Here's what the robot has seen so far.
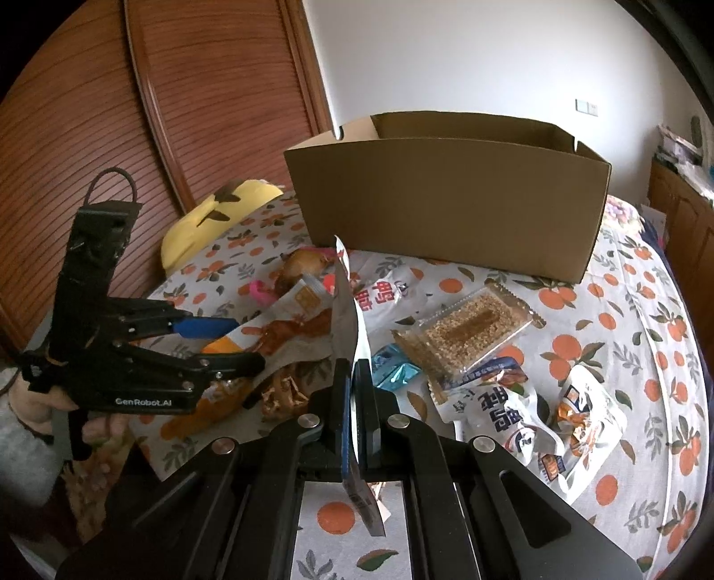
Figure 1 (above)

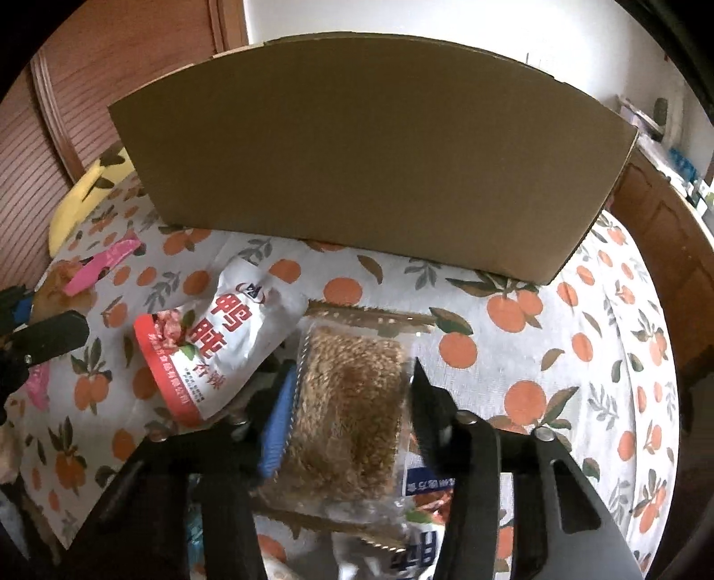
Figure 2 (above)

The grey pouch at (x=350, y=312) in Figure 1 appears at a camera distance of 13.5 centimetres.
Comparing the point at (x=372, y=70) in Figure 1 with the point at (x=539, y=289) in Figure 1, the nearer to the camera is the point at (x=539, y=289) in Figure 1.
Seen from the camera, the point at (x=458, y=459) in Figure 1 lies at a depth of 6.5 centimetres.
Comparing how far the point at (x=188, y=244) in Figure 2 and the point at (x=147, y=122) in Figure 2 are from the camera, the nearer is the point at (x=147, y=122) in Figure 2.
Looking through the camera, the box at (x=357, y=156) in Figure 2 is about 11.5 centimetres away.
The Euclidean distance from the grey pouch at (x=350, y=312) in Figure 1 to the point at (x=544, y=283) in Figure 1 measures 20.0 centimetres.
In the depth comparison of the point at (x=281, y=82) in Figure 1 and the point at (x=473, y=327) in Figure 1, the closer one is the point at (x=473, y=327) in Figure 1.
